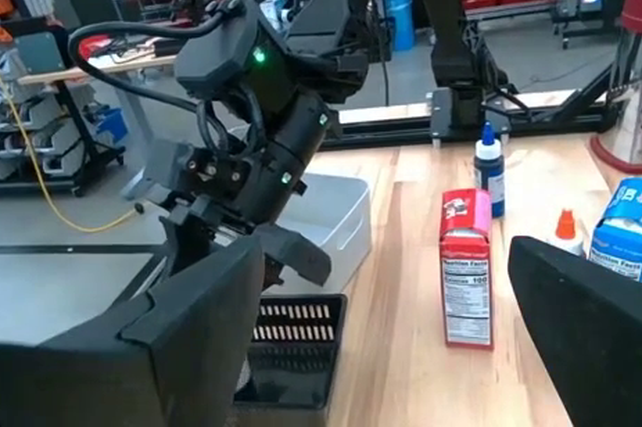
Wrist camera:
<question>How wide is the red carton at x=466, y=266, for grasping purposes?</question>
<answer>about 3.8 cm</answer>
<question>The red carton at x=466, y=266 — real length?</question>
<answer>about 13.8 cm</answer>
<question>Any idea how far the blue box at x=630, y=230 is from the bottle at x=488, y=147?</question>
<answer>about 21.7 cm</answer>
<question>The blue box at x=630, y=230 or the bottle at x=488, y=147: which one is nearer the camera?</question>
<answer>the blue box</answer>
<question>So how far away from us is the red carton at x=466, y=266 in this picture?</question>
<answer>about 34.6 cm</answer>
